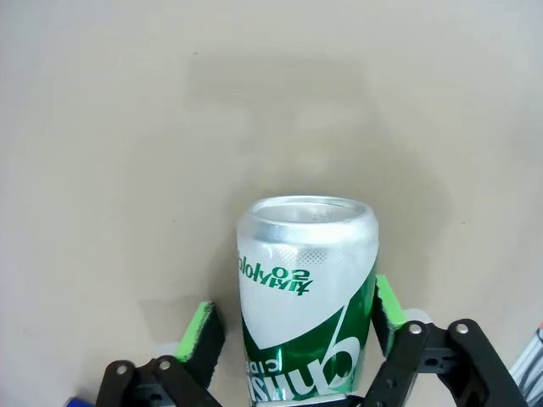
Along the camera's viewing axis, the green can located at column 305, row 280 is 90 mm out.
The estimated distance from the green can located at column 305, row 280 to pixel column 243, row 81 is 86 mm.
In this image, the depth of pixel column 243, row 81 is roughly 124 mm.
